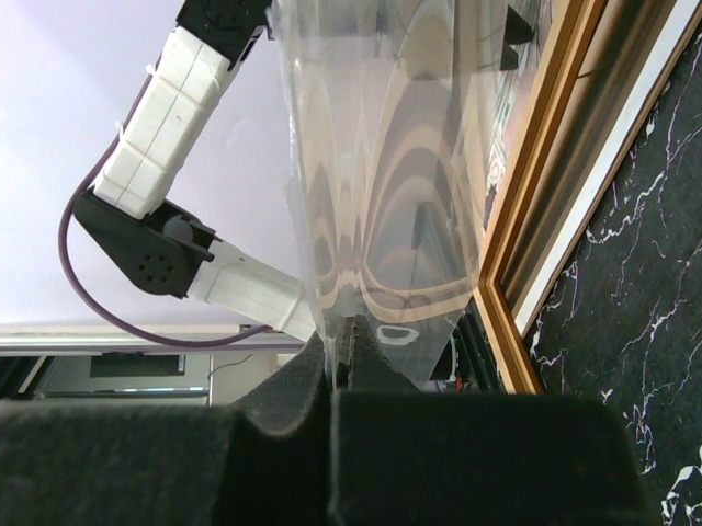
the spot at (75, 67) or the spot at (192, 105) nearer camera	spot at (192, 105)
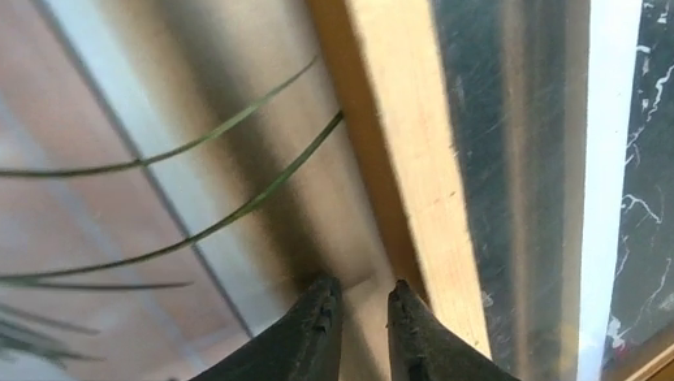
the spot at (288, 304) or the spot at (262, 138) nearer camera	spot at (262, 138)
